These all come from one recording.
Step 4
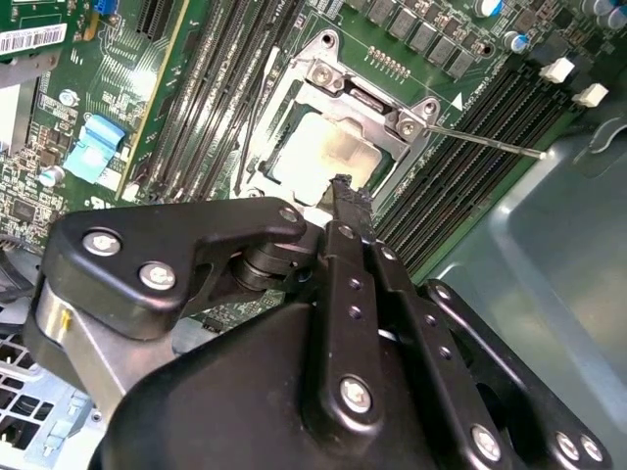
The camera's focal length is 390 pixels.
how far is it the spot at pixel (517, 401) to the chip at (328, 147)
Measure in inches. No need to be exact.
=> 5
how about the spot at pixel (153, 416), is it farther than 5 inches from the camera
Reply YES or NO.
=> NO
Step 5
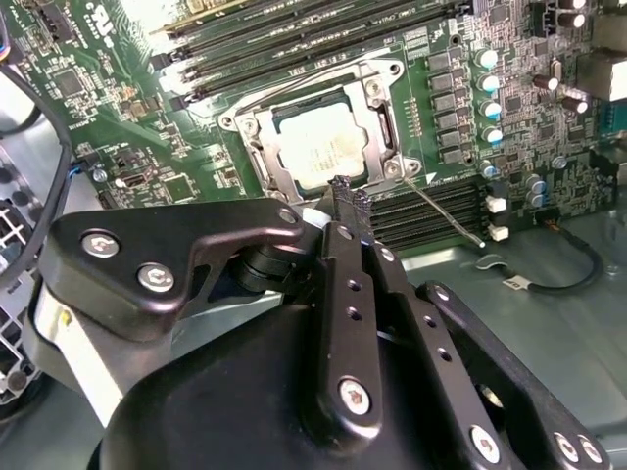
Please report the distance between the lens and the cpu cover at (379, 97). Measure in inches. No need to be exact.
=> 8
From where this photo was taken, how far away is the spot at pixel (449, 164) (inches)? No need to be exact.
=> 9
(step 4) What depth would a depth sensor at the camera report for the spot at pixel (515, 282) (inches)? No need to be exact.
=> 7
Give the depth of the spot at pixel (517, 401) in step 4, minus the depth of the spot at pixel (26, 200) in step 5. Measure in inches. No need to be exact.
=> -7
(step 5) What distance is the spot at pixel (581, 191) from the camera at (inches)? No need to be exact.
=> 9
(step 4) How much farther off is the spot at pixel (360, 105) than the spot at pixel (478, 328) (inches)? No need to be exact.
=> 3
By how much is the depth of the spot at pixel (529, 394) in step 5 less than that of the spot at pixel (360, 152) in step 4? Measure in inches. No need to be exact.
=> 4
